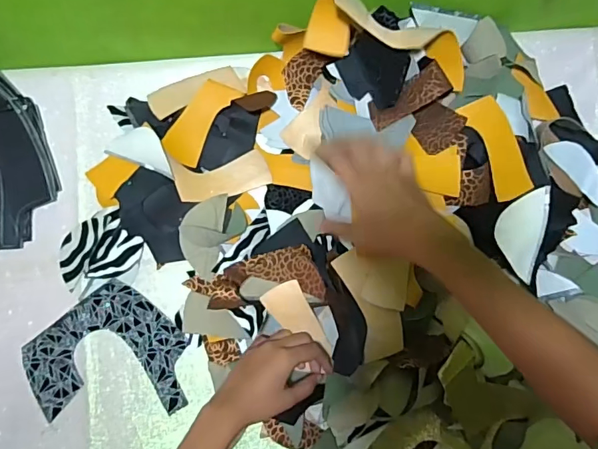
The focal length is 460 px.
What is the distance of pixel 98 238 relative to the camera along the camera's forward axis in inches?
23.36

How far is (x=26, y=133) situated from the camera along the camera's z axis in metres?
0.577

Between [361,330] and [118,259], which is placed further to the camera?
[118,259]

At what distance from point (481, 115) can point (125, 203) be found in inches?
17.17

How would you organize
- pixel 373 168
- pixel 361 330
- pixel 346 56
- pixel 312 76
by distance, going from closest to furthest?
pixel 373 168 → pixel 361 330 → pixel 346 56 → pixel 312 76

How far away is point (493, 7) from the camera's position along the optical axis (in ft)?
1.943

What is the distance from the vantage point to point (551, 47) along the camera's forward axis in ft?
2.162

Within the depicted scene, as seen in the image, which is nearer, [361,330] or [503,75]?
[361,330]

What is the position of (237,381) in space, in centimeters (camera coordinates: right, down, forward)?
(-6.2, 15.6, 46.1)

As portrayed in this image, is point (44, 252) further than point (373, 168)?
Yes

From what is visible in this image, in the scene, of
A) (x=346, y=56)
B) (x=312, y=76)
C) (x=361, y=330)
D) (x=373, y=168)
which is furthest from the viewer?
(x=312, y=76)

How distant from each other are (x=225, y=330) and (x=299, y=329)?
0.101 metres

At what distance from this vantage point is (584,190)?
59.5cm

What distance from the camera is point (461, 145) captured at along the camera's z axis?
52.5 cm

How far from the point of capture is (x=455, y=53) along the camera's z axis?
0.513m

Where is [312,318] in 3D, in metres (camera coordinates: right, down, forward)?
(0.016, 0.110, 0.543)

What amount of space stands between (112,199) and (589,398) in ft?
1.777

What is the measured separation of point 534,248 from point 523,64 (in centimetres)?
26.3

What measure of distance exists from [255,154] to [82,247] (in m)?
0.255

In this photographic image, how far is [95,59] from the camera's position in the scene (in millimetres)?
600

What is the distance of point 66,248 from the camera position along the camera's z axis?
1.962 feet

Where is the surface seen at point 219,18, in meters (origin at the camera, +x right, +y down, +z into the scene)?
(-0.095, -0.245, 0.552)

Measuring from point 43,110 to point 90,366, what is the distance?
0.344 meters
